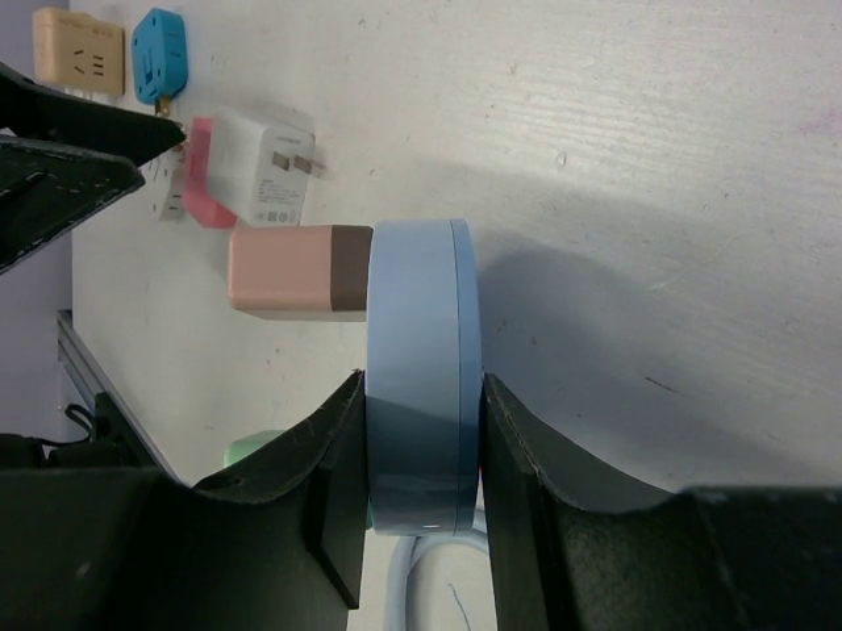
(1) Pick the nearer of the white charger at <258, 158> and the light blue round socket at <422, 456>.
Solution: light blue round socket
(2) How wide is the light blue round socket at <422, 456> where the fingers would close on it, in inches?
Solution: 1.1
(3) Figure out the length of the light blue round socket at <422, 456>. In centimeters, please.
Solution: 8.7
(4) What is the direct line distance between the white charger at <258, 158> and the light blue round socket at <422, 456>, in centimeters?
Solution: 19.6
